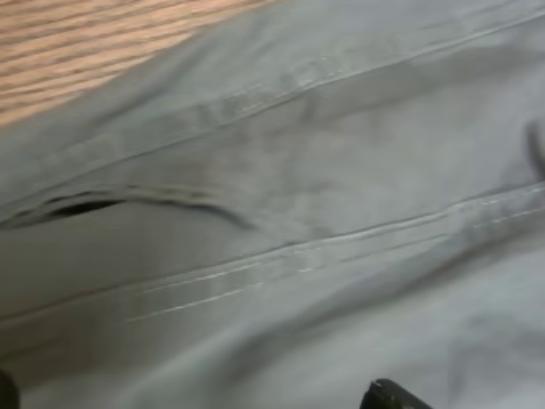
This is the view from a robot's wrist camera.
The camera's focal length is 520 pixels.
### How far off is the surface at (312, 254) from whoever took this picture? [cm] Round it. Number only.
19

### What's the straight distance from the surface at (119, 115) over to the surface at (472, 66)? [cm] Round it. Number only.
14

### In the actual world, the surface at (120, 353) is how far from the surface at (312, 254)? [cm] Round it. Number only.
7

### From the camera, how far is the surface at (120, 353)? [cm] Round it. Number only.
17

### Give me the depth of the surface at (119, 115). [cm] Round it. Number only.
17

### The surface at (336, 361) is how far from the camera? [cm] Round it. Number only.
18

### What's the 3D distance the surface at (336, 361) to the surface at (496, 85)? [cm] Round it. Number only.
12

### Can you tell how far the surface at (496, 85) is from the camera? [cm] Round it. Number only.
21

